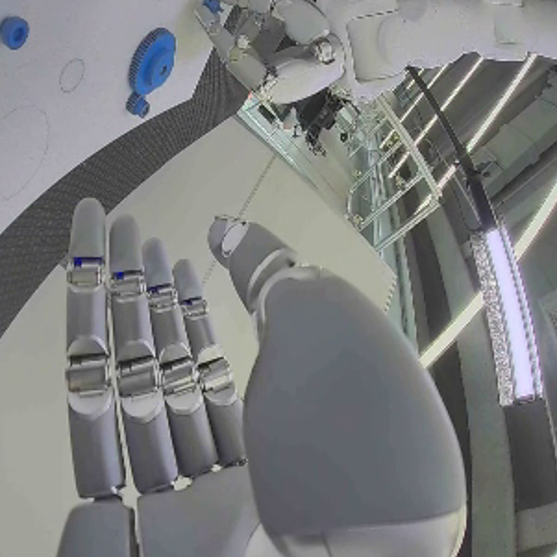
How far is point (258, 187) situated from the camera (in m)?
1.041

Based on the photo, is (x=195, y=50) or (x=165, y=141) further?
(x=165, y=141)

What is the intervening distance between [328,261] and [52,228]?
3.404 feet

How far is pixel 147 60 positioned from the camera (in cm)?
19.4

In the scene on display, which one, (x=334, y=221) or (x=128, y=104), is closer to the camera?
(x=128, y=104)

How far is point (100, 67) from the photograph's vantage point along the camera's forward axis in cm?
15.4

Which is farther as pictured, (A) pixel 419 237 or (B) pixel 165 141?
(A) pixel 419 237

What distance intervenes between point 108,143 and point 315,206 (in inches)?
38.51

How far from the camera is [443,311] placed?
1.840 m

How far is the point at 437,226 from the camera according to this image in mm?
2227

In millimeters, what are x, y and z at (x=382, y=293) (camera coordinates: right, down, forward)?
(540, 54, 1242)

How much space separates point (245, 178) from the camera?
1.023 metres

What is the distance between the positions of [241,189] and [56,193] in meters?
0.854

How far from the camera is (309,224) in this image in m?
1.117

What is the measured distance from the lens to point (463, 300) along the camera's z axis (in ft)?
5.721

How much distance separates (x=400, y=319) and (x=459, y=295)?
1.803 feet

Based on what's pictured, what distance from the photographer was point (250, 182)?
1031 millimetres

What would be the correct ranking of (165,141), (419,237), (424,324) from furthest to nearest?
(419,237) > (424,324) > (165,141)

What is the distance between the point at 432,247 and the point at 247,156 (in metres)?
1.998

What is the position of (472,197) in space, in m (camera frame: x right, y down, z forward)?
(0.531, -0.193, 0.561)

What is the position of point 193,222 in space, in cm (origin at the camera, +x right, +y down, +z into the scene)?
(-32.3, -17.4, 91.7)

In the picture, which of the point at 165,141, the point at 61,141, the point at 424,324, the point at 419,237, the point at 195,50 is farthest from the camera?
the point at 419,237

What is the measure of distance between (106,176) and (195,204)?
66.1cm
